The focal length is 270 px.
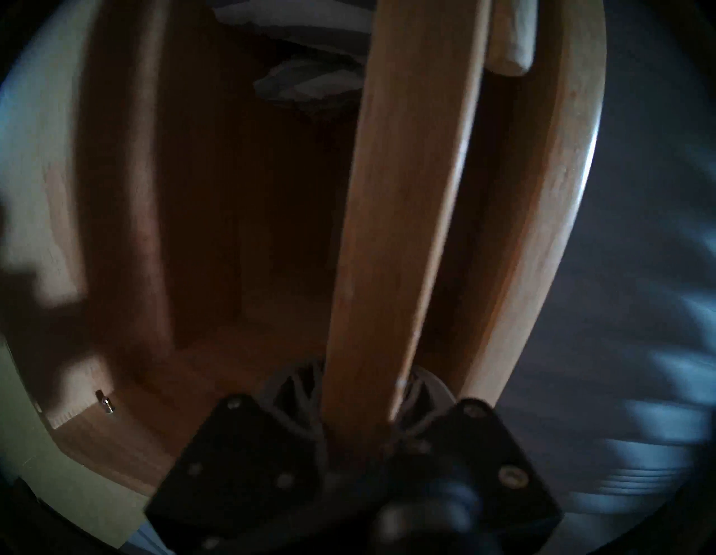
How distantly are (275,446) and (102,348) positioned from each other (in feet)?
0.499

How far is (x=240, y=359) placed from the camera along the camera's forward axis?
205 millimetres

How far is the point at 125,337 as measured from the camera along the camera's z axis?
6.04 inches

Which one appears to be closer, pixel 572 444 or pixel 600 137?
pixel 600 137

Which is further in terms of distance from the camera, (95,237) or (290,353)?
(290,353)

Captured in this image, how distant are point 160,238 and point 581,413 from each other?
133.0 cm

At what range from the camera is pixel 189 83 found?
14.6 cm

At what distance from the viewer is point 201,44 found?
0.461ft

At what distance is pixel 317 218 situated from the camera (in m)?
0.354

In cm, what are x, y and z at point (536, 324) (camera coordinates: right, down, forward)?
(60.5, 16.4, 84.6)

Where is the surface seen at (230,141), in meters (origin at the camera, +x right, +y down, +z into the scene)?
(-0.093, -0.100, 0.193)

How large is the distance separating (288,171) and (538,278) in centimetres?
25.5

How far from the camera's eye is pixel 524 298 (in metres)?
0.075

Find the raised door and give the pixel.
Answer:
(403,216)

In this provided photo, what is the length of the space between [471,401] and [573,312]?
99.1 centimetres

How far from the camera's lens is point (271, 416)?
73 millimetres

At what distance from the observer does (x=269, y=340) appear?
23.4 centimetres

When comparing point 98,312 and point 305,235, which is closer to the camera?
point 98,312
